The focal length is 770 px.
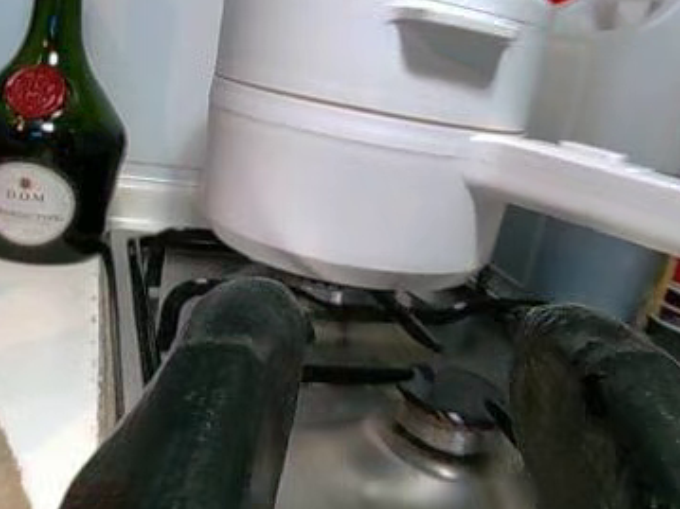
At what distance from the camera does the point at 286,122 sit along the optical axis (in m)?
0.393

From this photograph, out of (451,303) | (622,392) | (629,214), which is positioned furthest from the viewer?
(451,303)

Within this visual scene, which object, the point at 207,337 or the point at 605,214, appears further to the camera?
the point at 605,214

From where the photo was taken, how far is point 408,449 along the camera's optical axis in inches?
12.33

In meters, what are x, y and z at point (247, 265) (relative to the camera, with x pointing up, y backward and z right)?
(-0.007, -0.493, -0.060)

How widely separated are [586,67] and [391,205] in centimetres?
20.0

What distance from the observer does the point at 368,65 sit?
377 mm

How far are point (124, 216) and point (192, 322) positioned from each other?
1.642 ft

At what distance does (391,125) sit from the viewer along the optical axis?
1.260ft

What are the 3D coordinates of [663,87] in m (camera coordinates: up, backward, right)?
(0.110, -0.504, 0.214)

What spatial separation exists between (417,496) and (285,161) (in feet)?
0.611

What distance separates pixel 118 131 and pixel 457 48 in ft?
0.776

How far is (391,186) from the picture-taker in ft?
1.284

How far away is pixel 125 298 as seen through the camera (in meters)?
0.430

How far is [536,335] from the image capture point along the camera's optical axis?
9.2 centimetres

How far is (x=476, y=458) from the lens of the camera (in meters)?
0.311

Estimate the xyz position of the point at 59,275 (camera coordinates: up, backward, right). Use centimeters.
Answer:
(-1.3, -47.1, -17.3)

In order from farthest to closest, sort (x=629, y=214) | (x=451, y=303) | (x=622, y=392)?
1. (x=451, y=303)
2. (x=629, y=214)
3. (x=622, y=392)

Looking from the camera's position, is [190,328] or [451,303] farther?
[451,303]

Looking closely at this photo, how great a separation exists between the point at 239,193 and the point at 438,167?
0.352 ft

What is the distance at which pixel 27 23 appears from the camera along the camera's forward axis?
0.526m

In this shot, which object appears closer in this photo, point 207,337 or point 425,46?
point 207,337
